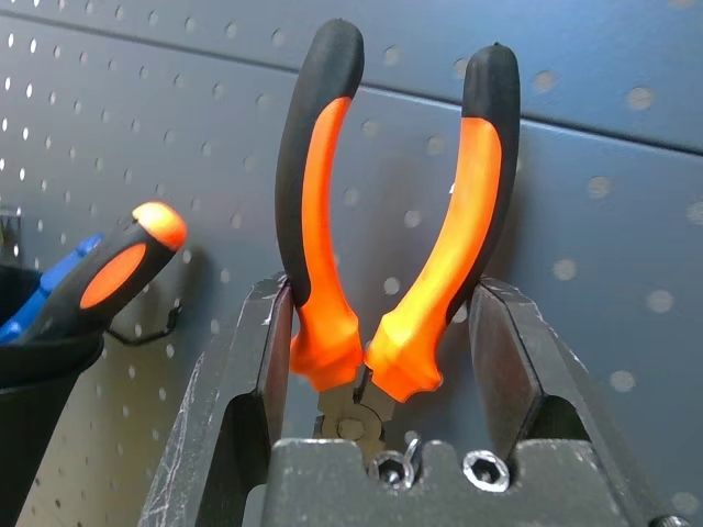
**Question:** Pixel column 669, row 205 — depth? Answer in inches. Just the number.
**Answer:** 4.6

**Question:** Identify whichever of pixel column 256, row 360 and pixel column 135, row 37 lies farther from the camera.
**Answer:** pixel column 135, row 37

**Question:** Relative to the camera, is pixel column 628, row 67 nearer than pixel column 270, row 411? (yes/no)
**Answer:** No

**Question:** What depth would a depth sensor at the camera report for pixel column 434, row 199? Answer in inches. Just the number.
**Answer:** 5.9

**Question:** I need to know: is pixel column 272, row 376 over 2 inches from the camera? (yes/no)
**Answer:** Yes

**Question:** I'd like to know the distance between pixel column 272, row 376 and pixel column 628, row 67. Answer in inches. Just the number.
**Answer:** 5.0

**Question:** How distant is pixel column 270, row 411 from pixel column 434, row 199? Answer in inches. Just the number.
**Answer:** 3.5

